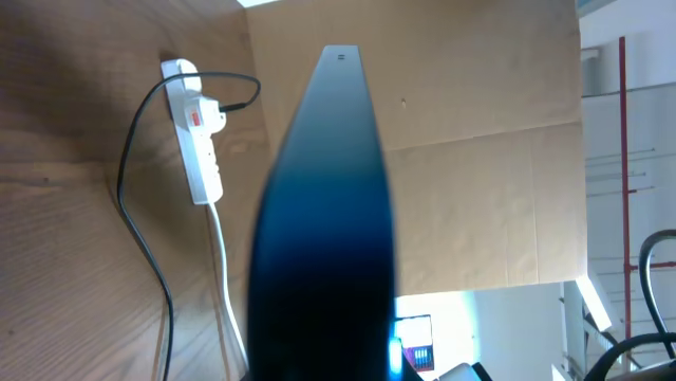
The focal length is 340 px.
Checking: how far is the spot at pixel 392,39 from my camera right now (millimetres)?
I'd say 830 millimetres.
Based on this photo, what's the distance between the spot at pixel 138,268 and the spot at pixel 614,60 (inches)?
Estimated: 126.1 inches.
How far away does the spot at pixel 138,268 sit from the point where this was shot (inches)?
Its depth is about 14.8 inches.
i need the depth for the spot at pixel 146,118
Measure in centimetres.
42.4 centimetres from the camera.
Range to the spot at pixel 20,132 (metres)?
It's 0.267 metres away.
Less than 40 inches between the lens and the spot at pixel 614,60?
No.
